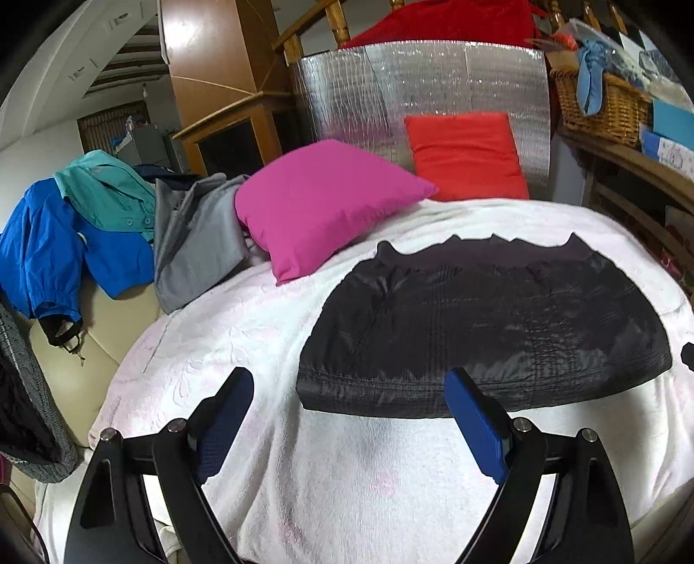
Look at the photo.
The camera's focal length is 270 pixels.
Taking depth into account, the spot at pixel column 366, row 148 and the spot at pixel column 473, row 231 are 0.65 m apart.
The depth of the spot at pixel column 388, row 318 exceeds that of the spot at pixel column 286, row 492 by 0.10 m.
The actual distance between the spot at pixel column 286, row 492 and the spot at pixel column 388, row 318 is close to 0.23 m.
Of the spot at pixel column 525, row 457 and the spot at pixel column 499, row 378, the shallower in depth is the spot at pixel column 525, row 457.
